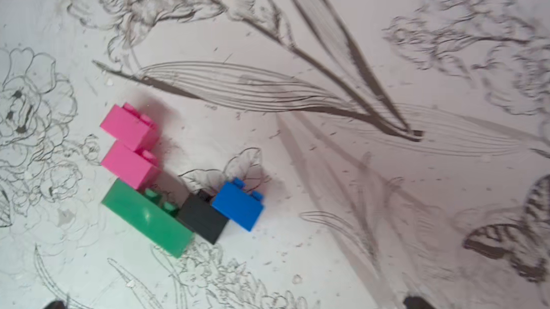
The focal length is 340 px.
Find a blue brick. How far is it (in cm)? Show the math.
Position in the image: (239, 204)
Edge pixels: (220, 189), (259, 215)
Span in pixels = sqrt((259 - 220)^2 + (215 - 189)^2) = 47 px
Physical span ≈ 3.1 cm
Distance from the camera = focal length * physical span / span in pixels = 340 * 3.1 / 47 = 22.4 cm
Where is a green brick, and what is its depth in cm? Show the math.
Position in the image: (138, 206)
Edge pixels: (112, 185), (190, 242)
Span in pixels = sqrt((190 - 112)^2 + (242 - 185)^2) = 97 px
Physical span ≈ 6.5 cm
Distance from the camera = focal length * physical span / span in pixels = 340 * 6.5 / 97 = 22.8 cm
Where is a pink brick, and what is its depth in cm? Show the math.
Position in the image: (131, 127)
Edge pixels: (109, 113), (154, 143)
Span in pixels = sqrt((154 - 109)^2 + (143 - 113)^2) = 54 px
Physical span ≈ 3.7 cm
Distance from the camera = focal length * physical span / span in pixels = 340 * 3.7 / 54 = 23.3 cm
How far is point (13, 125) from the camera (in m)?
0.276
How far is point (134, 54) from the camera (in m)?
0.289
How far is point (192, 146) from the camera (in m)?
0.271
